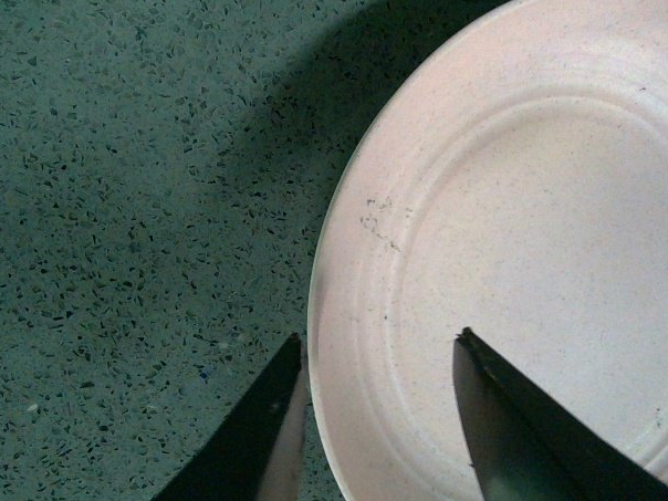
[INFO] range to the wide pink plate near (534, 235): 7in
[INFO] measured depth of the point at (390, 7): 6in
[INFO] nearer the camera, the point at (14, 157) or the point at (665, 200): the point at (14, 157)
